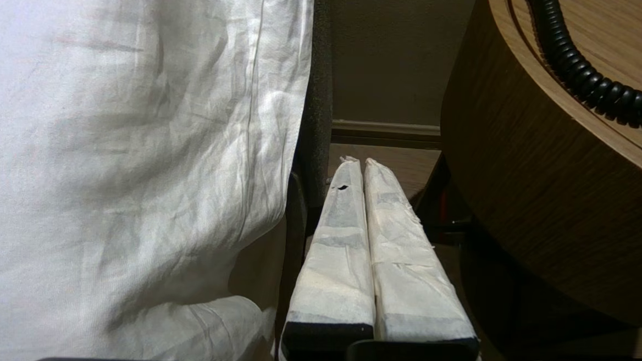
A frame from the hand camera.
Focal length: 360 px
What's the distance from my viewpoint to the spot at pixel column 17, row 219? 5.2 inches
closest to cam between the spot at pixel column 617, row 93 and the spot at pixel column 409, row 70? The spot at pixel column 617, row 93
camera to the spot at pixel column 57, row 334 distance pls 5.2 inches
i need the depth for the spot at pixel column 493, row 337 26.4 inches
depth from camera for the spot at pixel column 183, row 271 6.8 inches
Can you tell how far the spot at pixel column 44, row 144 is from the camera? 5.5 inches
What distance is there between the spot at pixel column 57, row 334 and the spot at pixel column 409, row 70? 27.6 inches
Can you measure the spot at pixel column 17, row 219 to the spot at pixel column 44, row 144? 1.2 inches
